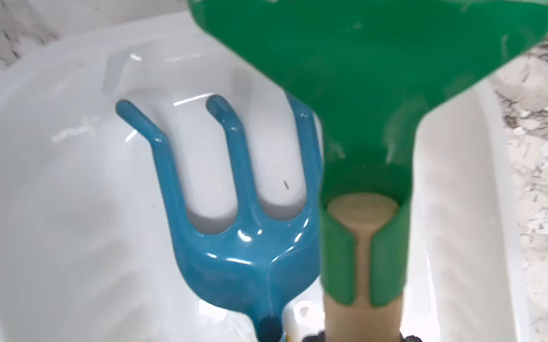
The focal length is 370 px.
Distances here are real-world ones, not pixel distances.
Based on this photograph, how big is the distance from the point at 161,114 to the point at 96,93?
2.8cm

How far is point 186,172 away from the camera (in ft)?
0.612

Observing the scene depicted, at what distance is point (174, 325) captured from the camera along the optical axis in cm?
20.2

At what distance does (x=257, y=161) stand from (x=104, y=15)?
0.287 ft

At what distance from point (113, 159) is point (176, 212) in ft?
0.119

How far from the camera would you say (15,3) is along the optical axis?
181 millimetres

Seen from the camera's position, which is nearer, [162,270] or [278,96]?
[278,96]

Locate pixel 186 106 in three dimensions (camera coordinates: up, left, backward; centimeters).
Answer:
(2.8, 3.7, -18.1)

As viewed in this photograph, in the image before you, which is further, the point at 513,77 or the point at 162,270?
the point at 162,270

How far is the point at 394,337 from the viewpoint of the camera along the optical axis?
0.241 ft

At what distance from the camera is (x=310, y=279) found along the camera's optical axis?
0.594ft

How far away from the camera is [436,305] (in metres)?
0.185

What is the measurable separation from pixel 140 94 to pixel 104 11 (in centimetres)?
3.5

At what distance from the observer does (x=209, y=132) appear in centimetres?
18.2

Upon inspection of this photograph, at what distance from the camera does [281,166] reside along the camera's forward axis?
181 millimetres

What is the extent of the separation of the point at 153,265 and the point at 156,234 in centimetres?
1.4

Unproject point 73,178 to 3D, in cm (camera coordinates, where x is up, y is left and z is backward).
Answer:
(-0.2, 8.7, -19.3)

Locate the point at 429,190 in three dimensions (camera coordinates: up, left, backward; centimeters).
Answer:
(-0.9, -7.6, -17.4)

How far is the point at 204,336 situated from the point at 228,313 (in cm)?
1.6

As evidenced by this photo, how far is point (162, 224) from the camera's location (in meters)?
0.193
